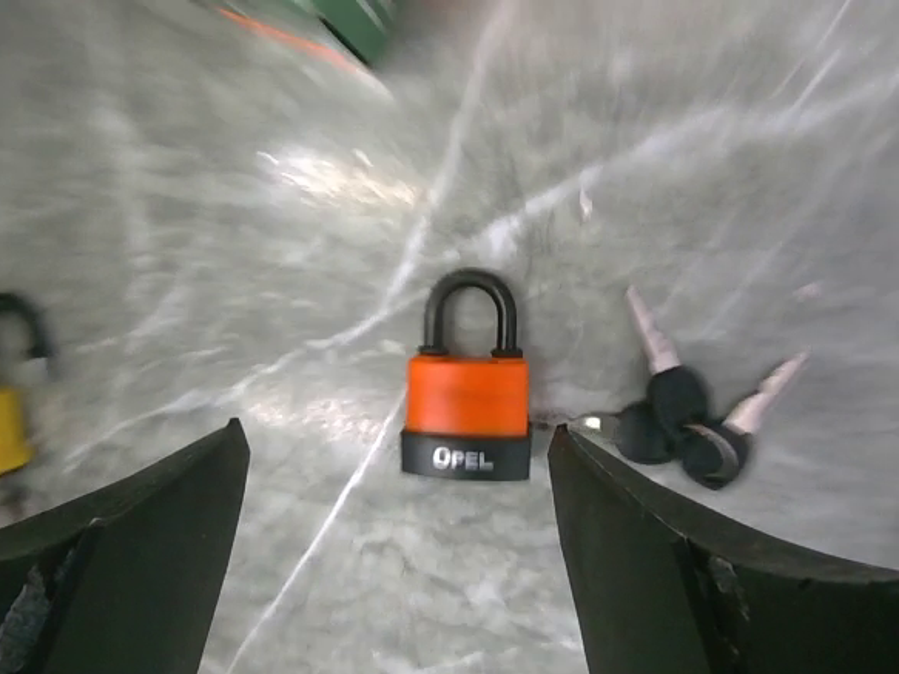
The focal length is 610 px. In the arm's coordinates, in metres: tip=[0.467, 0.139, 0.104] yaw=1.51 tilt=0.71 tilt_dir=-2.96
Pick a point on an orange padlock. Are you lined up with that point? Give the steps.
Orange padlock: at (468, 404)
Going straight down, the gripper lands at: (438, 389)
Error right in the image ≈ 0.010 m
Error up in the image ≈ -0.004 m
Image right, in the arm's axes = (cos(yaw), sin(yaw)) = (cos(1.51), sin(1.51)) = (0.061, 0.998)
Image up, in the arm's axes = (-sin(yaw), cos(yaw)) = (-0.998, 0.061)
Move = error right × image right + error up × image up = 0.010 × (0.061, 0.998) + (-0.004) × (-0.998, 0.061) = (0.005, 0.010) m
Goal = tip + move = (0.467, 0.139) + (0.005, 0.010) = (0.472, 0.149) m
Distance to move = √(0.005² + 0.010²) = 0.011 m
Lined up (within 0.02 m)? 0.011 < 0.02, so yes
